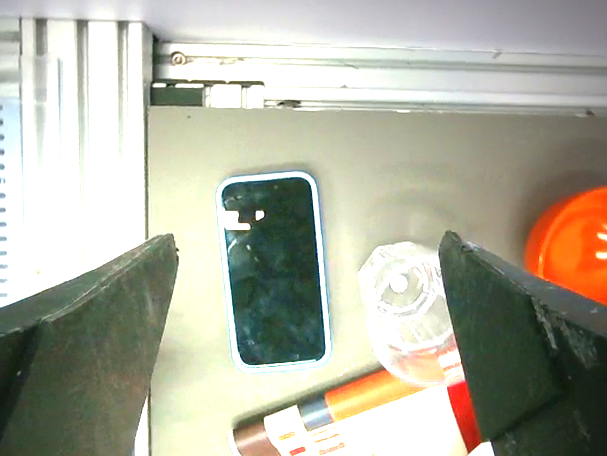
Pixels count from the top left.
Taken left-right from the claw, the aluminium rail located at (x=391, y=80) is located 72 millimeters right.
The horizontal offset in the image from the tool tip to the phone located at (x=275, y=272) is 23 millimeters left.
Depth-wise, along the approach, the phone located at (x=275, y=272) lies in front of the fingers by 94 millimeters.
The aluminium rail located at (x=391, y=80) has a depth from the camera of 389 millimeters.
